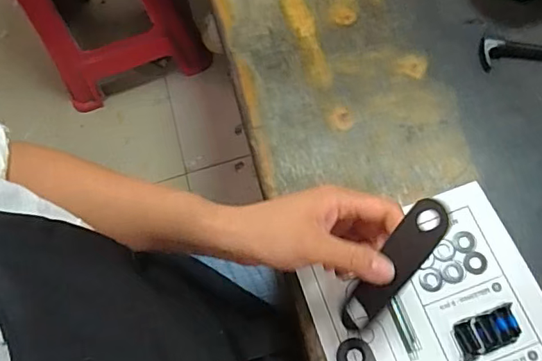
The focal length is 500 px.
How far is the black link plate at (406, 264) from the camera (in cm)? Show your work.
Opposite edges: (443, 203), (346, 330)
True size ≈ 10.9 cm
Size in pixels = √((443 - 346)² + (330 - 203)²) = 160 px
Depth = focal length × true size / size in pixels = 500 × 10.9 / 160 = 34.1 cm
